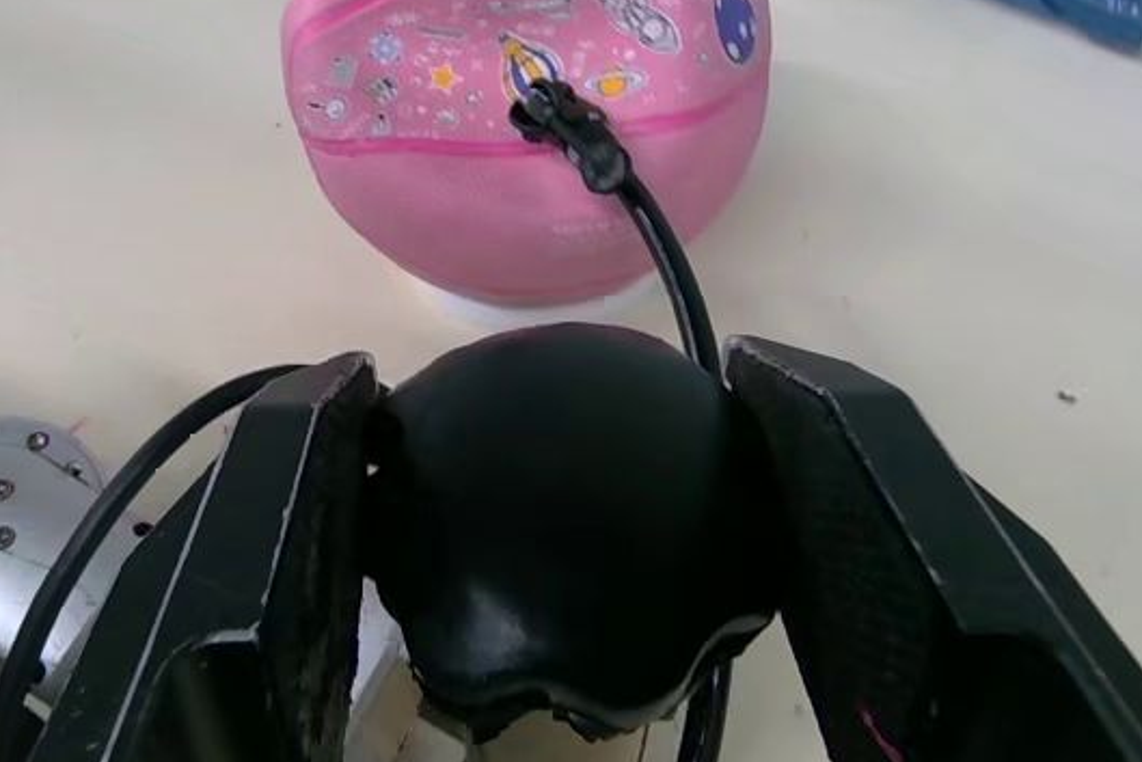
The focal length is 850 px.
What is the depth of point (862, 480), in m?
0.065
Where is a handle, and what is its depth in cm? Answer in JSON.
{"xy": [562, 525], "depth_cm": 7.5}
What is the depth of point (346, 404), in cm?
8.6
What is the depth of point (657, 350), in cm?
9.5
